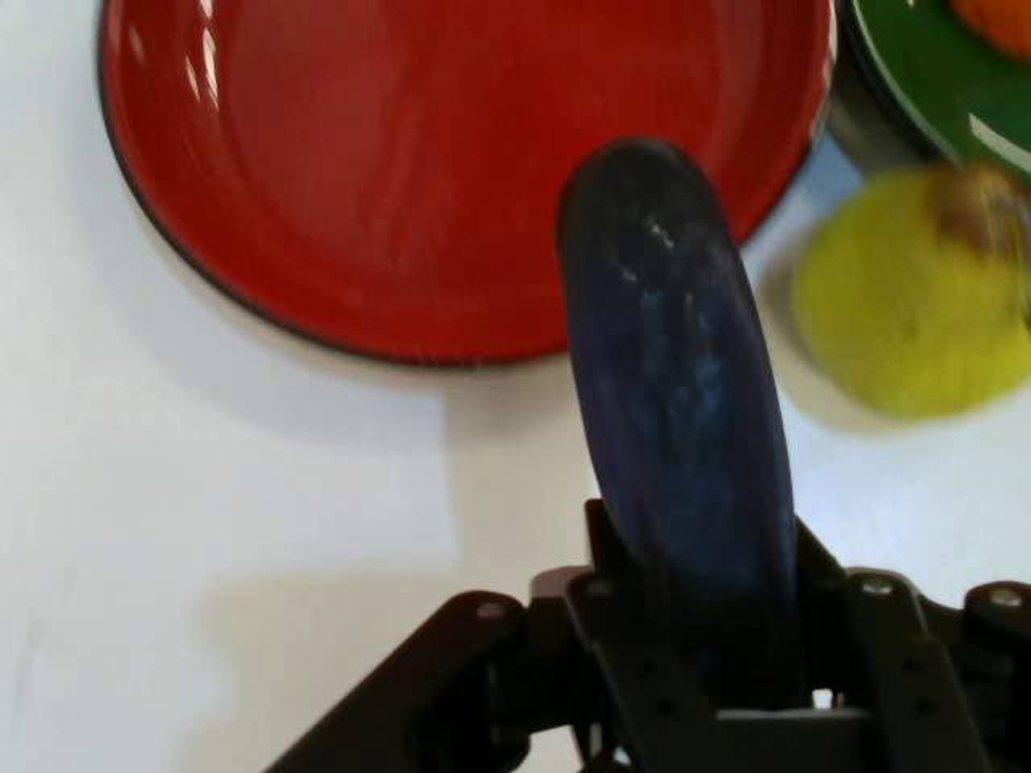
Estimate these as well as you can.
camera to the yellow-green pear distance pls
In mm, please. 268 millimeters
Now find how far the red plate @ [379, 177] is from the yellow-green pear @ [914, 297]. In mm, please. 184 millimeters
